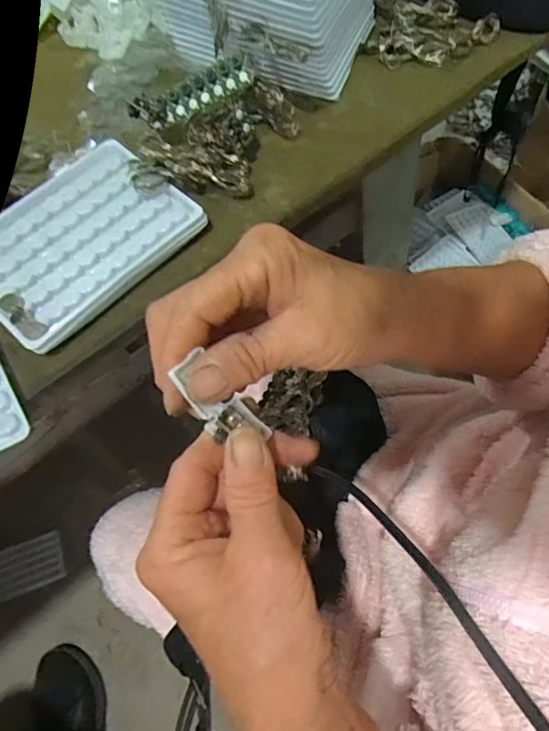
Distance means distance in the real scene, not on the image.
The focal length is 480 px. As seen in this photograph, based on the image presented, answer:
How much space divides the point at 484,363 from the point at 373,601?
0.201 metres

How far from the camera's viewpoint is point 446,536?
0.306 m

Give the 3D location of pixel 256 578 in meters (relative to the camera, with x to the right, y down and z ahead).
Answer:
(-0.005, 0.085, 0.188)

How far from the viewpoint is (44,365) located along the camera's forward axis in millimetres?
318

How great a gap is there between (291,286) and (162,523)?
0.114m

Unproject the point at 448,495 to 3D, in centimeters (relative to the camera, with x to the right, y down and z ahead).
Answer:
(12.6, 9.5, 32.2)

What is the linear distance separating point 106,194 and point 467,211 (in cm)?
68.3

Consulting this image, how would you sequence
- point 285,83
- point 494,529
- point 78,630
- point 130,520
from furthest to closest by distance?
point 78,630 → point 130,520 → point 285,83 → point 494,529

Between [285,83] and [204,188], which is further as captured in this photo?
[285,83]

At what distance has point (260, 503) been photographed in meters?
0.203

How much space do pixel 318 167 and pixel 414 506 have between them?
248 millimetres

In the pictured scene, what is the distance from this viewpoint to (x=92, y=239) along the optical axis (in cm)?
33.5

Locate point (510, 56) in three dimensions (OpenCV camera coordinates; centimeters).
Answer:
(18.6, -23.8, 36.6)

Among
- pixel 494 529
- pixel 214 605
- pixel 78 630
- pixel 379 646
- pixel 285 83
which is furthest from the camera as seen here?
pixel 78 630

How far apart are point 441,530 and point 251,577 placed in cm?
17.5

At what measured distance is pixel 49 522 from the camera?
39.90 inches

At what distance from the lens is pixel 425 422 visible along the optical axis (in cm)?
40.6

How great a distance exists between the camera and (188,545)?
0.203m

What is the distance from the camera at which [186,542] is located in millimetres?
204

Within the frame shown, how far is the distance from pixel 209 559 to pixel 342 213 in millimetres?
398

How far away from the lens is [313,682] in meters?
0.181

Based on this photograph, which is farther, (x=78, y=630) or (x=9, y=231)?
(x=78, y=630)

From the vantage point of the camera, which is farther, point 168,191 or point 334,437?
point 334,437
